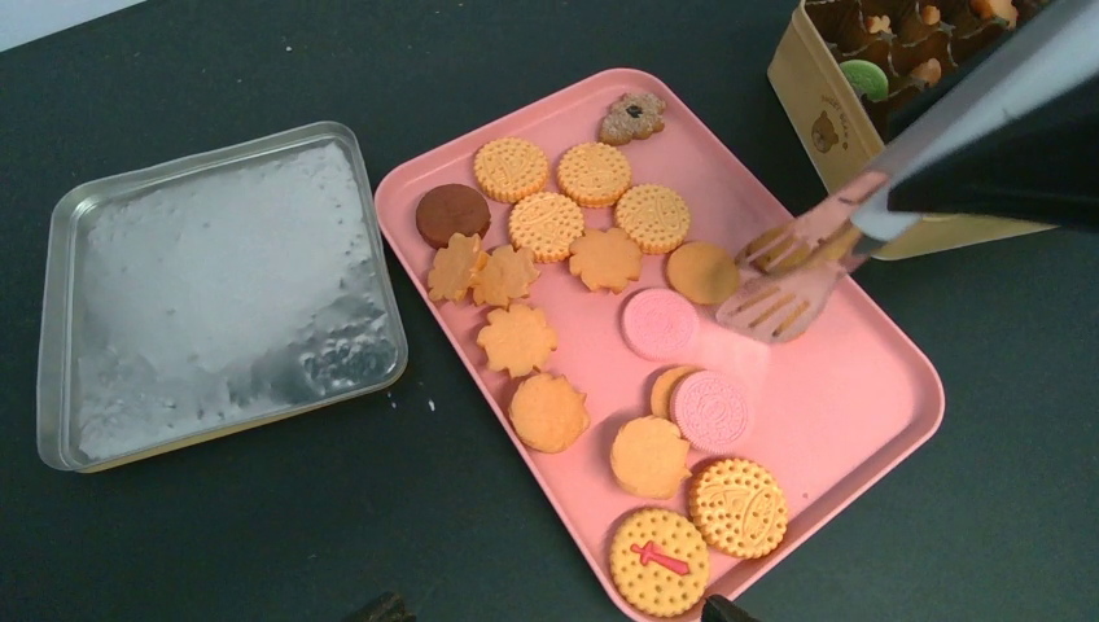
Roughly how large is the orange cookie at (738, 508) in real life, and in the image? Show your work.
Real size ≈ 4.6 cm
Edges: (702, 533), (777, 483)
Size in pixels = √((777 − 702)² + (533 − 483)²) = 90 px
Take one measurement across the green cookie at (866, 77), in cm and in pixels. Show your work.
Real size ≈ 3.1 cm
Edges: (855, 60), (881, 100)
Size in pixels = √((881 − 855)² + (100 − 60)²) = 48 px
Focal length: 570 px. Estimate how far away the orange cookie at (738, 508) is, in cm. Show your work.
Distance = focal length × real size ÷ size in pixels = 570 × 4.6 ÷ 90 = 29.1 cm
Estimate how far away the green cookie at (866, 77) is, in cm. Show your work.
Distance = focal length × real size ÷ size in pixels = 570 × 3.1 ÷ 48 = 36.8 cm
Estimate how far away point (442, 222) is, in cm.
33.3
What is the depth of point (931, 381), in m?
0.310
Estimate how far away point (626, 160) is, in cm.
37.5
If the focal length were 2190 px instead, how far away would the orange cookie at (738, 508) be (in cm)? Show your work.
Distance = focal length × real size ÷ size in pixels = 2190 × 4.6 ÷ 90 = 111.9 cm
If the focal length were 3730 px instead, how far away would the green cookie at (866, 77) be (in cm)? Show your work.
Distance = focal length × real size ÷ size in pixels = 3730 × 3.1 ÷ 48 = 240.9 cm
